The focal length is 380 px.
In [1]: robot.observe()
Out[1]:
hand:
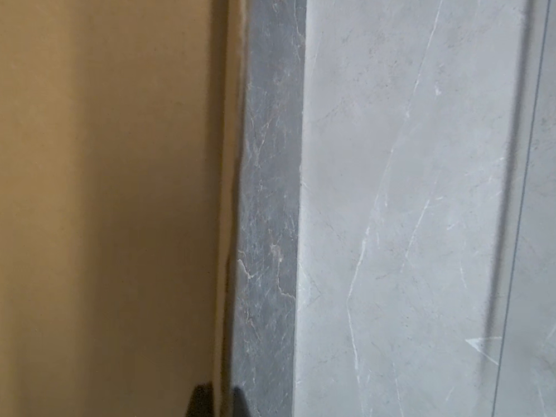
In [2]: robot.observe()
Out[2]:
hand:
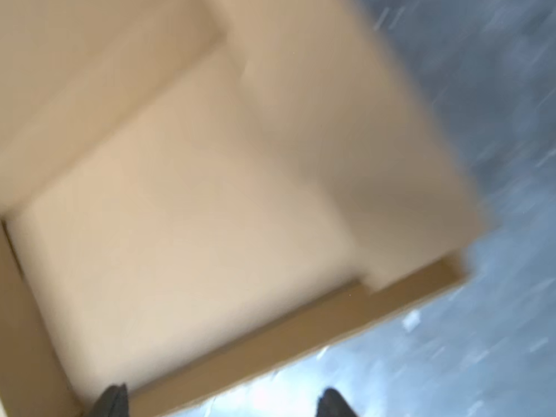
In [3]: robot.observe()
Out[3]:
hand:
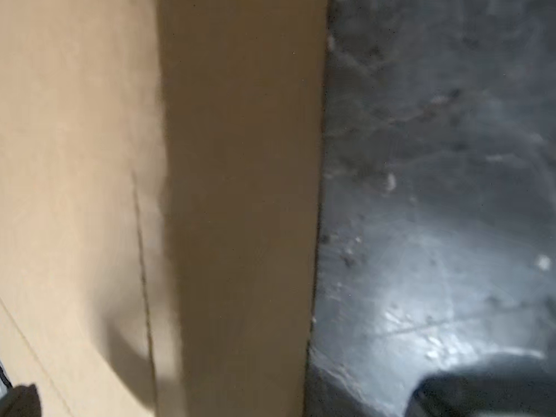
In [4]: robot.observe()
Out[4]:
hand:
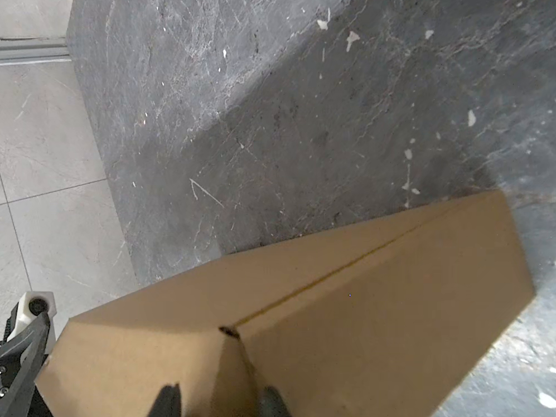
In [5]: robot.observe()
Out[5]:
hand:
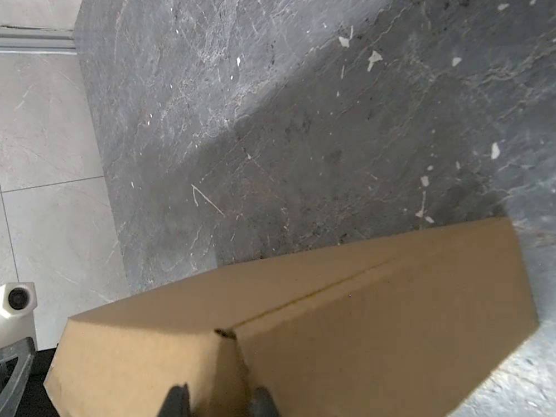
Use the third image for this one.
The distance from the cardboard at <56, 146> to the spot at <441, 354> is 106mm.
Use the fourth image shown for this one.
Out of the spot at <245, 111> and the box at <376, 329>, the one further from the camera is the spot at <245, 111>.
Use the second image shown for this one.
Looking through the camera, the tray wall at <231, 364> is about 214mm away.
